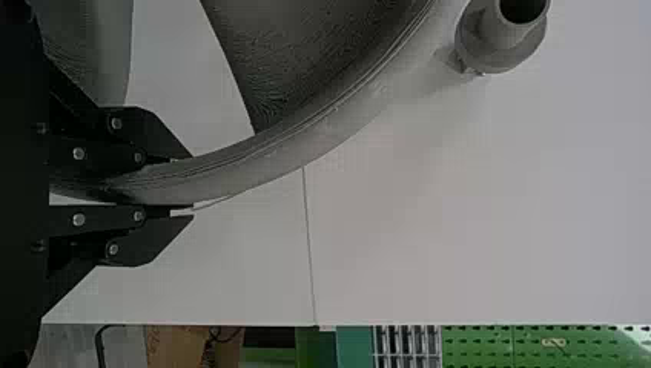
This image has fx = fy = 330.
Say the depth of the shaft at x=502, y=36. Tell me briefly.
=> 0.252 m, roughly.
Depth estimate for pixel x=247, y=338, please. Tell me briefly.
=> About 0.944 m.
Report the depth value at the wheel at x=269, y=157. Tell me briefly.
=> About 0.108 m.
